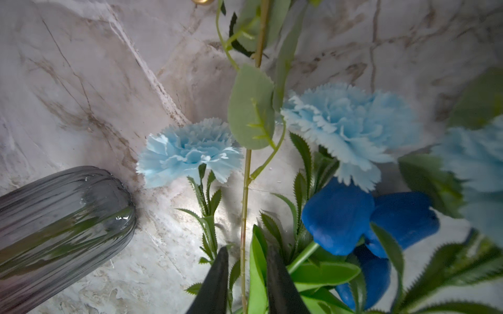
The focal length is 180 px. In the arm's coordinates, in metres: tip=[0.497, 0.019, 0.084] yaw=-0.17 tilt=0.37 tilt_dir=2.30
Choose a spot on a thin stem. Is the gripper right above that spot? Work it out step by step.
Thin stem: at (245, 190)
Going straight down, the gripper lands at: (270, 200)
Gap right in the picture ≈ -0.022 m
Gap up in the picture ≈ 0.007 m
Picture right, in the arm's axes = (cos(yaw), sin(yaw)) = (cos(-0.17), sin(-0.17)) = (0.986, -0.169)
Picture up, in the arm's axes = (-sin(yaw), cos(yaw)) = (0.169, 0.986)
Move = gap right · picture right + gap up · picture up = -0.022 · (0.986, -0.169) + 0.007 · (0.169, 0.986) = (-0.021, 0.011) m
Goal = tip + move = (0.497, 0.019) + (-0.021, 0.011) = (0.476, 0.030) m
Distance to move = √((-0.021)² + 0.011²) = 0.024 m
Lined up (within 0.02 m)? 0.024 ≥ 0.02, so no
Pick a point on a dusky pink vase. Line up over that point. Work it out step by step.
Dusky pink vase: at (62, 212)
Going straight down, the gripper lands at: (270, 200)
Gap right in the picture ≈ -0.167 m
Gap up in the picture ≈ -0.008 m
Picture right, in the arm's axes = (cos(yaw), sin(yaw)) = (cos(-0.17), sin(-0.17)) = (0.986, -0.169)
Picture up, in the arm's axes = (-sin(yaw), cos(yaw)) = (0.169, 0.986)
Move = gap right · picture right + gap up · picture up = -0.167 · (0.986, -0.169) + (-0.008) · (0.169, 0.986) = (-0.166, 0.020) m
Goal = tip + move = (0.497, 0.019) + (-0.166, 0.020) = (0.331, 0.039) m
Distance to move = √((-0.166)² + 0.020²) = 0.167 m
Lined up before the move (within 0.02 m)? 0.167 ≥ 0.02, so no
